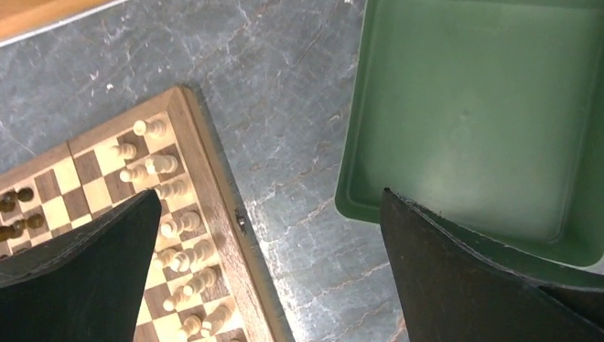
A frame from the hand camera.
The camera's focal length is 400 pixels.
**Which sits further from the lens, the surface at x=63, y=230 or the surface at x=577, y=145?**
surface at x=63, y=230

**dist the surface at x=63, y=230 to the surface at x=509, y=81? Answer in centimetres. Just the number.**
45.1

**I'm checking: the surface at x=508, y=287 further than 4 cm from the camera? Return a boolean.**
true

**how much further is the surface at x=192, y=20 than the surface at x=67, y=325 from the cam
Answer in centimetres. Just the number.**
30.9

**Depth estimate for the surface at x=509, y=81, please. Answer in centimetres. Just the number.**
33.2

